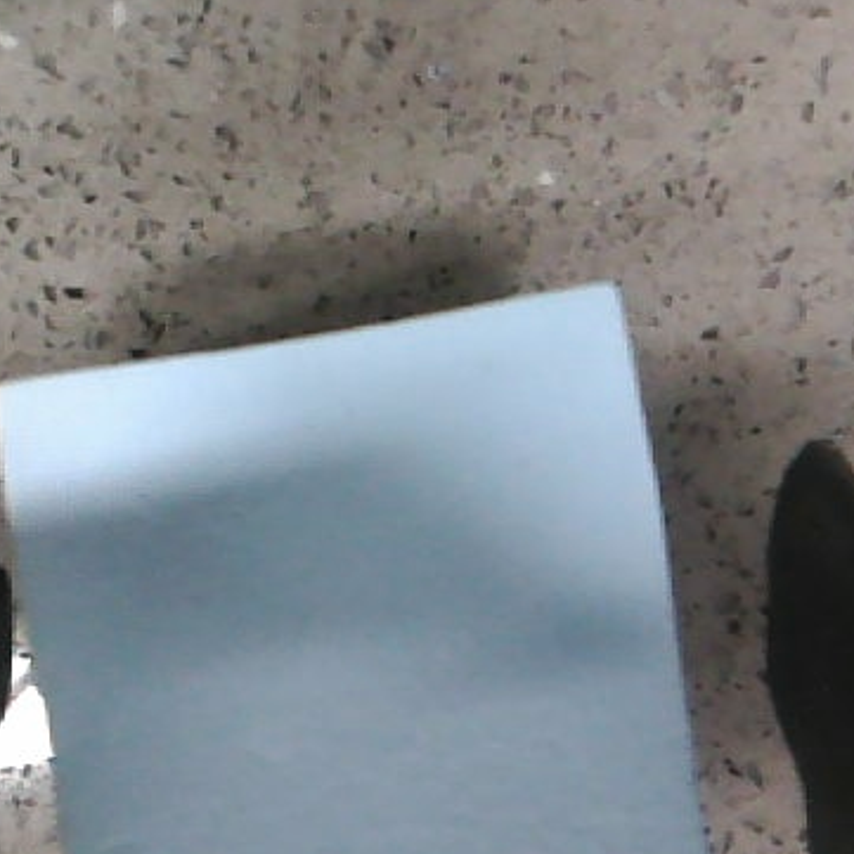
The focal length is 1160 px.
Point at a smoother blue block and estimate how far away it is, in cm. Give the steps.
Location: (346, 576)
Edge pixels: (49, 706), (668, 603)
Size in the image = sqrt((668 - 49)**2 + (706 - 603)**2) = 628 px
True size ~ 5.5 cm
Depth = focal length * true size / size in the image = 1160 * 5.5 / 628 = 10.2 cm
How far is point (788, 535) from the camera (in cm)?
10.4
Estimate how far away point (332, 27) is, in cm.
16.6
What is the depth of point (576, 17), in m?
0.168
